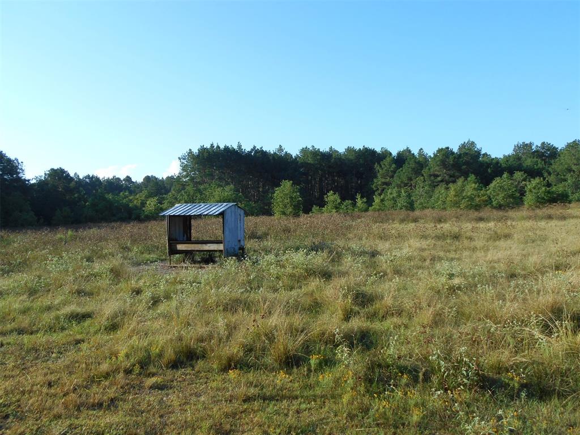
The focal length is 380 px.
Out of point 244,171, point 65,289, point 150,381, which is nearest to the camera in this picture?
point 150,381

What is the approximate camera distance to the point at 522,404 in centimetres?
334

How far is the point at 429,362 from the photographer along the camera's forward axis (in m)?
3.99

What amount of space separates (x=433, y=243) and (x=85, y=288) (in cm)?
1069

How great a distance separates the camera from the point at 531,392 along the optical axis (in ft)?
11.7

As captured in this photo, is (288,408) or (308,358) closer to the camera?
(288,408)

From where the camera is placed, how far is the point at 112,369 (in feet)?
13.3

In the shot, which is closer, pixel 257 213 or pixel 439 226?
pixel 439 226

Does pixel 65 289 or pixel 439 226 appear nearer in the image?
pixel 65 289

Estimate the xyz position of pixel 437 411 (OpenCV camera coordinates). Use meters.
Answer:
(1.27, 1.67, 3.24)

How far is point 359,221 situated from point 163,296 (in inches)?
627

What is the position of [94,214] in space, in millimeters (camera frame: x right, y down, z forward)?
(-17731, -232, 34344)

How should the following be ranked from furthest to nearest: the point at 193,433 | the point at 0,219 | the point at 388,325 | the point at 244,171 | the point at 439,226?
the point at 244,171, the point at 0,219, the point at 439,226, the point at 388,325, the point at 193,433

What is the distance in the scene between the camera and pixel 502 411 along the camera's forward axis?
319 centimetres

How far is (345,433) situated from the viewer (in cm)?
301

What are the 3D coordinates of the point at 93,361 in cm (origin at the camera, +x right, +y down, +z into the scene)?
(-222, 162, 426)

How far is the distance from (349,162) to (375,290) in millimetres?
62081

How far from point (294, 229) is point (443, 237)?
6721mm

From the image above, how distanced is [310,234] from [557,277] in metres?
11.2

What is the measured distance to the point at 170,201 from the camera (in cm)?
4131

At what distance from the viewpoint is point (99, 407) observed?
3408 millimetres

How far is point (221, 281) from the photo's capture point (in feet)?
24.3

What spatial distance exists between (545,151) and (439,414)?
3608 inches
